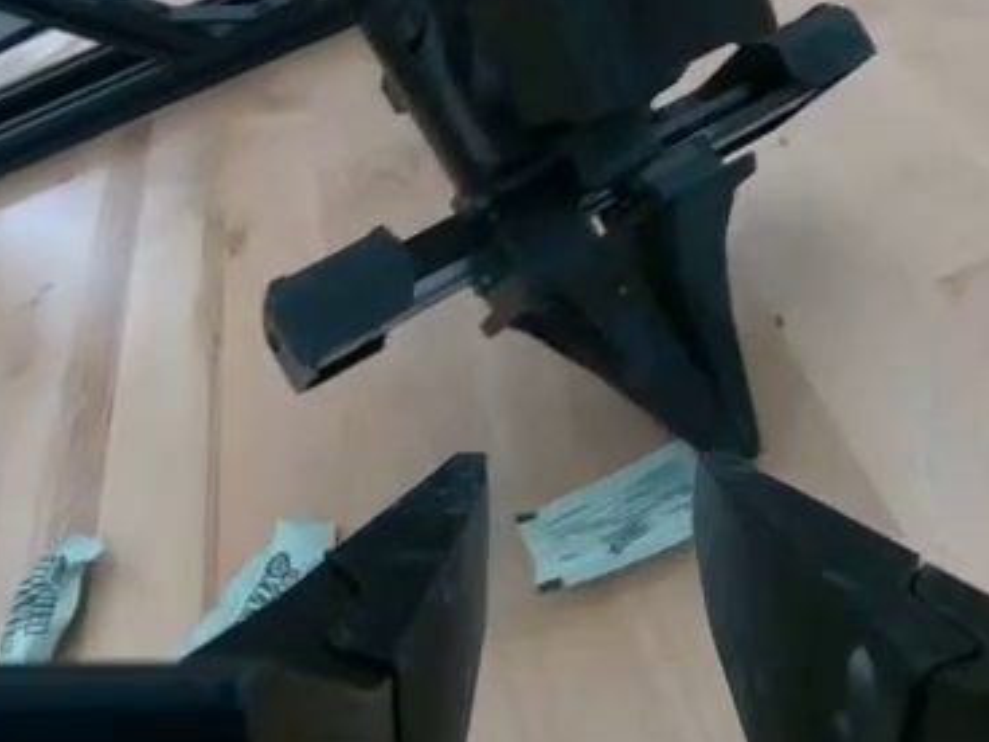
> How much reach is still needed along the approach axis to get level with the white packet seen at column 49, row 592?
The white packet seen at column 49, row 592: 130 millimeters.
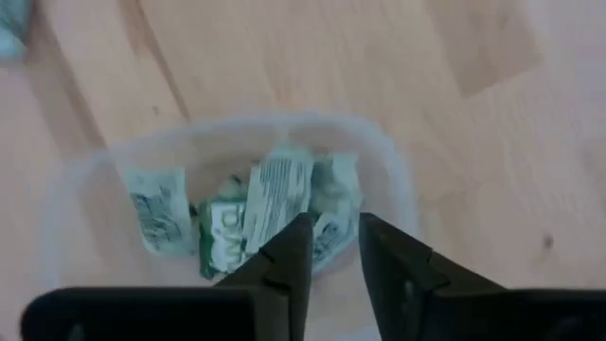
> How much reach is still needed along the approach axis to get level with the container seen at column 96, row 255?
The container seen at column 96, row 255: 45 millimeters.
